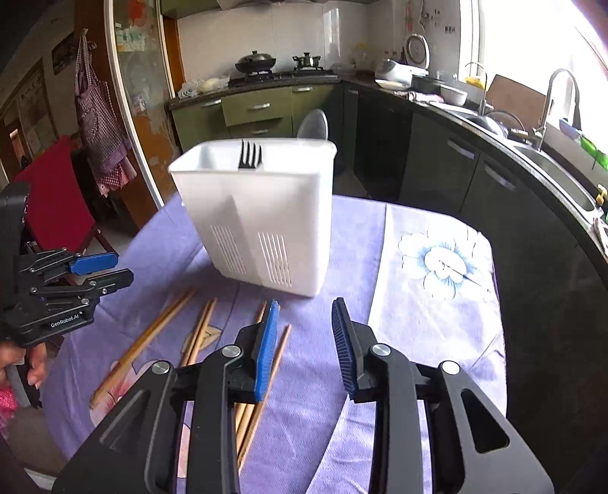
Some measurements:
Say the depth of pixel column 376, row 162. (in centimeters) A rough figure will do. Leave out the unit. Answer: 130
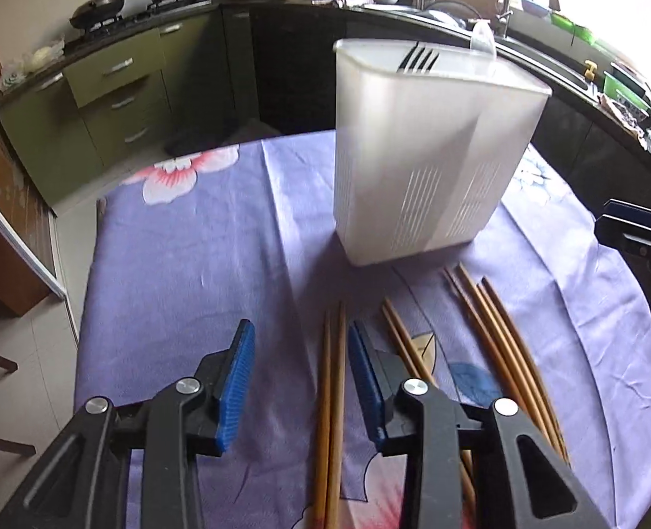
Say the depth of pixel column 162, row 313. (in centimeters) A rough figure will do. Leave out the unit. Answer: 22
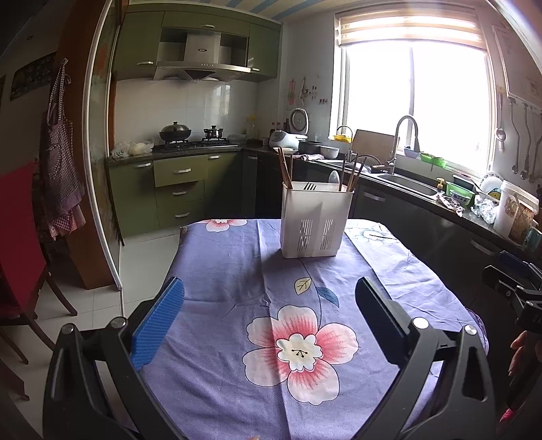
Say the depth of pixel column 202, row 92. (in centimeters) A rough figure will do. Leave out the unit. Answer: 195
